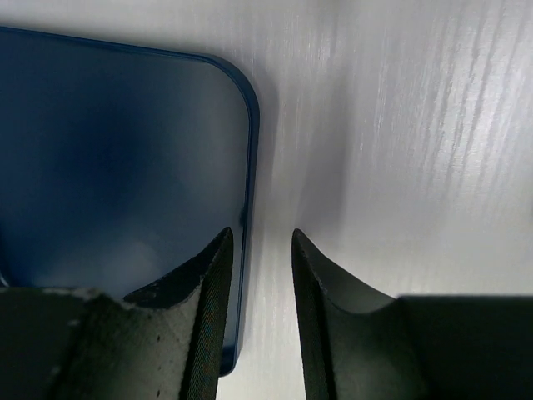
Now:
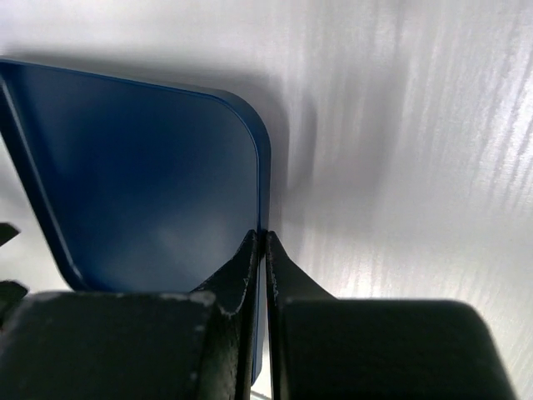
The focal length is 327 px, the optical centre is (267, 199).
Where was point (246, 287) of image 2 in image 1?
on the gripper
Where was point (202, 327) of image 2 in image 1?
on the gripper
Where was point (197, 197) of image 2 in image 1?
[170, 195]
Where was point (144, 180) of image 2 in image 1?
[105, 182]
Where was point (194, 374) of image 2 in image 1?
on the gripper
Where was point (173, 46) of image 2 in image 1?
[138, 25]
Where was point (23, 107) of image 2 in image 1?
out of view
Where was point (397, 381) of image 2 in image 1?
on the gripper
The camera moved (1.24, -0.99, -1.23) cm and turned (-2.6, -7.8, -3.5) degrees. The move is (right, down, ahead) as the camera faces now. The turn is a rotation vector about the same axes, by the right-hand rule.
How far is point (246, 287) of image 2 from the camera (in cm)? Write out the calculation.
In image 1: it moves with the camera, so can't triangulate
Estimated depth: about 8.4 cm
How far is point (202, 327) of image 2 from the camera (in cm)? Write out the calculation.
In image 1: it moves with the camera, so can't triangulate
Estimated depth: about 3.3 cm
